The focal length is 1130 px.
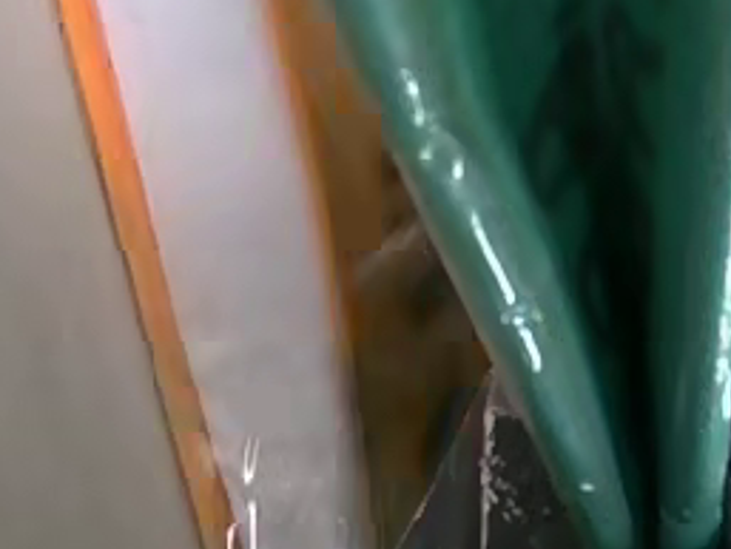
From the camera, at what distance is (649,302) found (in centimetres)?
6.2

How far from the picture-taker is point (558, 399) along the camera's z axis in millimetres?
62

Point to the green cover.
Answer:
(575,41)

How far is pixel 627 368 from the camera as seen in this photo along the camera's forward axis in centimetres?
6.5

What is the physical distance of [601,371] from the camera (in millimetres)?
63

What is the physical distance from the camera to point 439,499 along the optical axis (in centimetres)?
7.3
